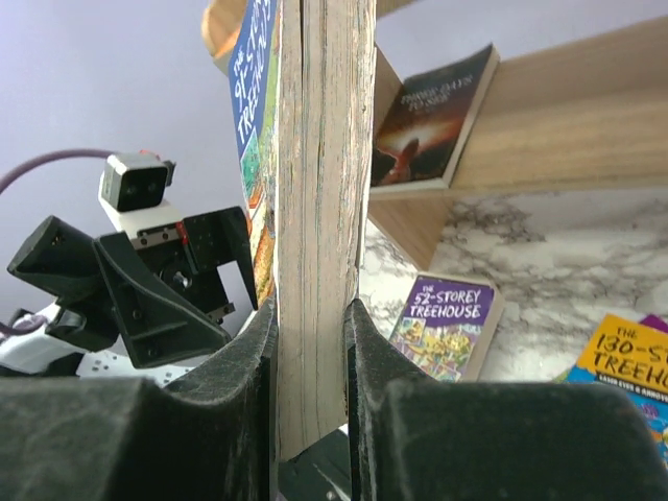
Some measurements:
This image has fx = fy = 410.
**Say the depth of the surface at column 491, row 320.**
approximately 20.6 inches

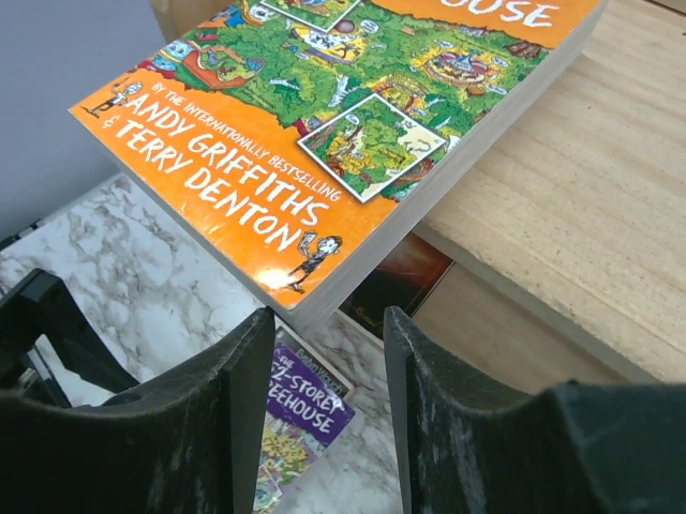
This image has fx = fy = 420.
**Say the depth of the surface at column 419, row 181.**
approximately 5.5 inches

